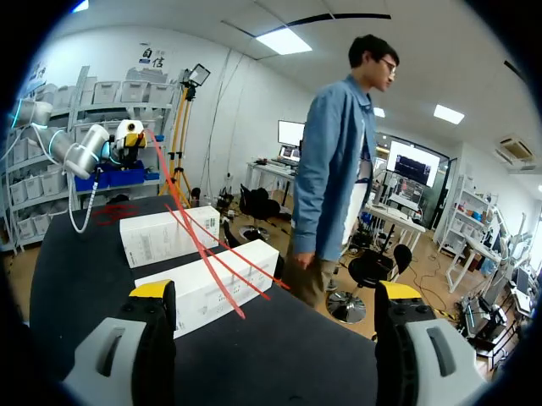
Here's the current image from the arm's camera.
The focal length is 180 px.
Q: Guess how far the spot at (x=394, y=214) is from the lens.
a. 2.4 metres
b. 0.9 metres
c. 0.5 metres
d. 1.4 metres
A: d.
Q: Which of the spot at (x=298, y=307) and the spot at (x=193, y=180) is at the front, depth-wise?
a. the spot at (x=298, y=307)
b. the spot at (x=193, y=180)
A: a.
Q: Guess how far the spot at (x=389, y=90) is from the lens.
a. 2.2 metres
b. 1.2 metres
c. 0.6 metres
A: a.
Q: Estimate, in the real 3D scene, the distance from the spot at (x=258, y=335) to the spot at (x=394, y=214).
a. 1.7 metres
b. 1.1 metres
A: a.
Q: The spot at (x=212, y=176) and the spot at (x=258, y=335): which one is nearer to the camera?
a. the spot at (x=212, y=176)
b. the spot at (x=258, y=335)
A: b.
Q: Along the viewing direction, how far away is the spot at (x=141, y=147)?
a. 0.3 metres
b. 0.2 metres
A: a.
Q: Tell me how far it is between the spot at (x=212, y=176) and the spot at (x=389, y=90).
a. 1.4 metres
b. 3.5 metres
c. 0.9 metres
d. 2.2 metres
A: b.
